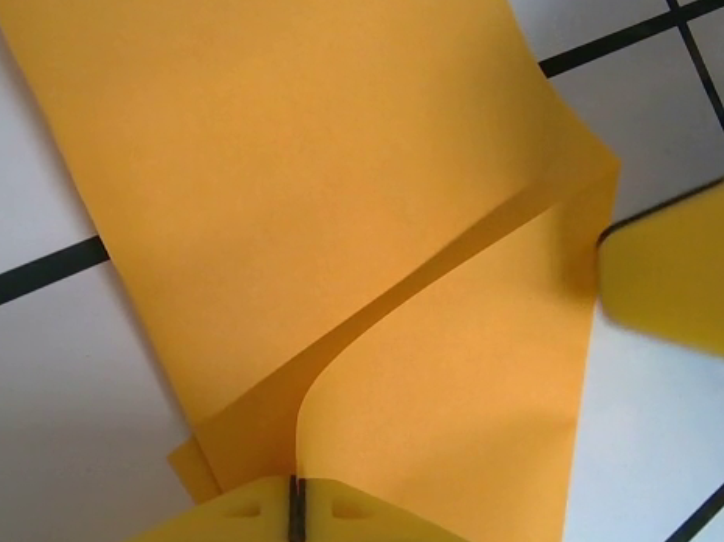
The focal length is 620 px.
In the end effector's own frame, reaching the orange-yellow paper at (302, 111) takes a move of 0.1 centimeters right, 5.2 centimeters up and 3.7 centimeters forward.
